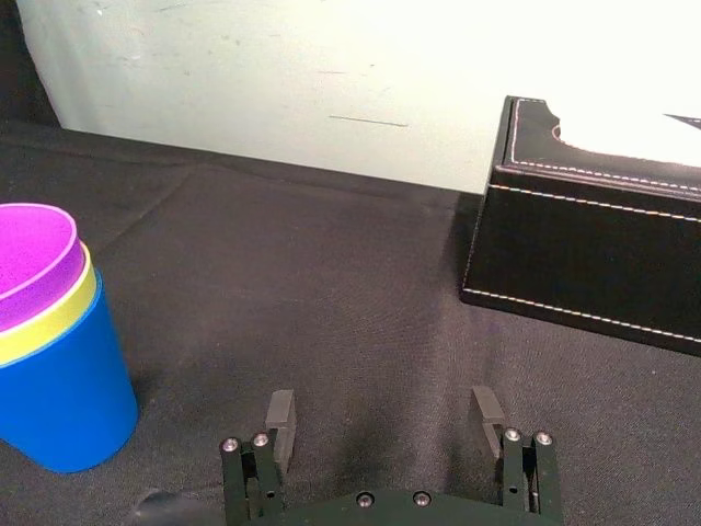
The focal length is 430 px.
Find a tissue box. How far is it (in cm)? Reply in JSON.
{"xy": [587, 238], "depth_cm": 22.6}
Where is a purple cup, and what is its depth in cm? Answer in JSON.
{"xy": [37, 247], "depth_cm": 16.8}
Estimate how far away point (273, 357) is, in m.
0.242
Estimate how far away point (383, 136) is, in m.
0.652
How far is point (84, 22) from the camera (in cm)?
69.5
